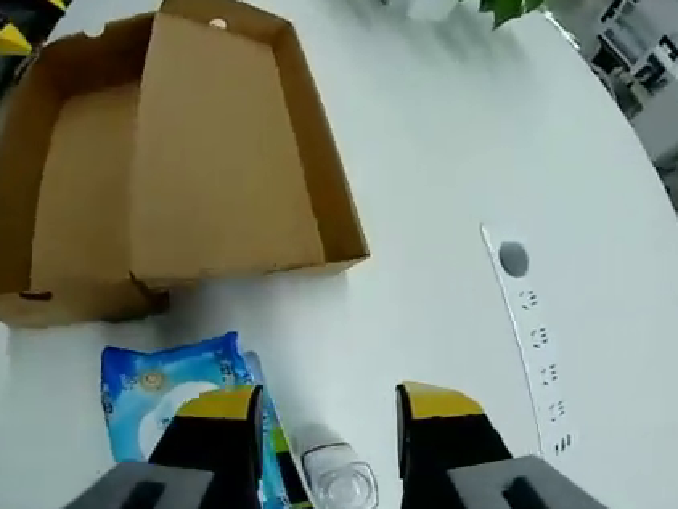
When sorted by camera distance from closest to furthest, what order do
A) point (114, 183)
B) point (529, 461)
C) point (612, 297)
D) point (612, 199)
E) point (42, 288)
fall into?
point (529, 461) < point (42, 288) < point (114, 183) < point (612, 297) < point (612, 199)

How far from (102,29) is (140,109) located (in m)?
0.369

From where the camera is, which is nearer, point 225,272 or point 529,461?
point 529,461

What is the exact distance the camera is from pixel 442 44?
44.7 cm

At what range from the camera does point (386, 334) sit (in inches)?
10.69

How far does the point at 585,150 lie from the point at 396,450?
521 mm

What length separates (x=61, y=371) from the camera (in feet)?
0.671

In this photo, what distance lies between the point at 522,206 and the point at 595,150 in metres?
0.272

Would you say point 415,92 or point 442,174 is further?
point 415,92

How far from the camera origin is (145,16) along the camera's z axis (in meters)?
0.245

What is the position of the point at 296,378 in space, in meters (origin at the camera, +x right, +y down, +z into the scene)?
(-0.032, 0.095, 0.247)

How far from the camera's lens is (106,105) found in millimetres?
297

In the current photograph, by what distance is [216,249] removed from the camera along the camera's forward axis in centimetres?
20.8

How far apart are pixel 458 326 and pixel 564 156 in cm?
33.0

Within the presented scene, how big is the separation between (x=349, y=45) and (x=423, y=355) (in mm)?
395

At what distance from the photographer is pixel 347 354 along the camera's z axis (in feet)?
0.856

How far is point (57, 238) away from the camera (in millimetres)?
238

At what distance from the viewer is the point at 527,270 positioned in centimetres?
32.0

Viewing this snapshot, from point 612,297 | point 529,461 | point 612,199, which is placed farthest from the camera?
point 612,199

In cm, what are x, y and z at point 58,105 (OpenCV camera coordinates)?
(-34.4, -17.9, 27.7)

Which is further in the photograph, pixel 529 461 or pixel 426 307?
pixel 426 307

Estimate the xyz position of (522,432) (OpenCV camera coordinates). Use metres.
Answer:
(0.176, 0.173, 0.257)

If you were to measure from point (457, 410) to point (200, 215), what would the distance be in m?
0.188
